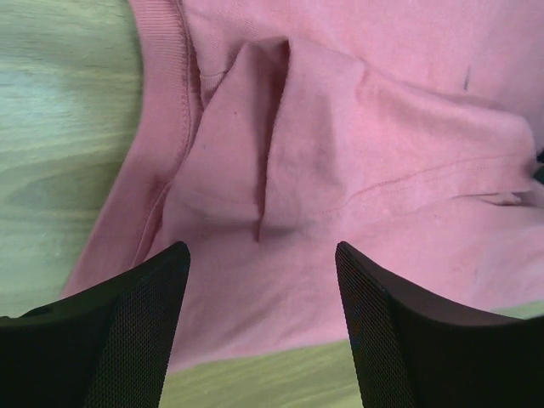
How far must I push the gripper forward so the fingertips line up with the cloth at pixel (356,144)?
roughly 6cm
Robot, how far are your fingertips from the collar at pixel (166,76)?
roughly 8cm
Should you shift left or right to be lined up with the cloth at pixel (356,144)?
right
